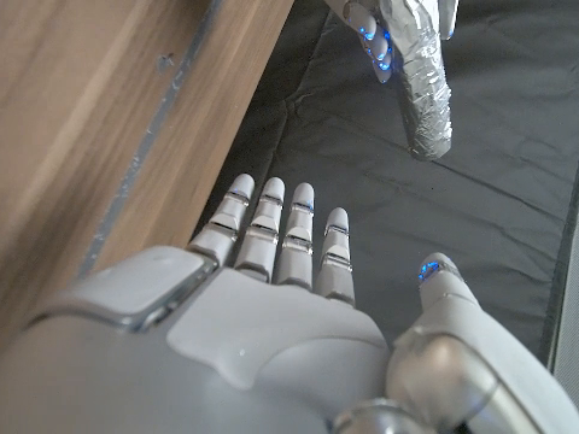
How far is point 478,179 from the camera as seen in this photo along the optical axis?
0.593 meters

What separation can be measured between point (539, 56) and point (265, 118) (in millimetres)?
743

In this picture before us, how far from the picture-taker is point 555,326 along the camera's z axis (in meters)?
0.575

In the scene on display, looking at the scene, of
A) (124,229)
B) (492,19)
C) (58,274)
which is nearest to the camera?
(58,274)

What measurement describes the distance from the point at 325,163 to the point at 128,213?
38.2cm

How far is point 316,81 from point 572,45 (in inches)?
29.35

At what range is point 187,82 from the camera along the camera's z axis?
0.982ft

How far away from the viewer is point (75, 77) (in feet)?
0.572

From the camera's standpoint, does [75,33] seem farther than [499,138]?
No

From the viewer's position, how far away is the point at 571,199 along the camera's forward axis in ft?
2.024

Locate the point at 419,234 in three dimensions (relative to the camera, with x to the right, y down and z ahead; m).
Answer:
(0.287, 0.036, 0.556)

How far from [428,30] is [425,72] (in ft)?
0.106

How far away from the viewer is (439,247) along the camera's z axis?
21.98 inches

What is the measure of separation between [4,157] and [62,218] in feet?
0.193

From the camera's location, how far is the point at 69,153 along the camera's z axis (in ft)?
0.621

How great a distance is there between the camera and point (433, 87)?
23.7cm

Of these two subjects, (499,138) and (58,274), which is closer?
(58,274)

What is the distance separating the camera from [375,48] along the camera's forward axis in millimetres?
217

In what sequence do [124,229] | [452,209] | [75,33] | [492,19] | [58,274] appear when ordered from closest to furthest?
[75,33]
[58,274]
[124,229]
[452,209]
[492,19]

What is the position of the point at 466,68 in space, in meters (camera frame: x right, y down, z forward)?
(0.441, -0.342, 0.627)

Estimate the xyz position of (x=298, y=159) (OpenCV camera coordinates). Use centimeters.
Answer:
(2.3, -11.0, 56.7)

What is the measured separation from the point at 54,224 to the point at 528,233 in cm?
84.2

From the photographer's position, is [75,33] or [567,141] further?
[567,141]
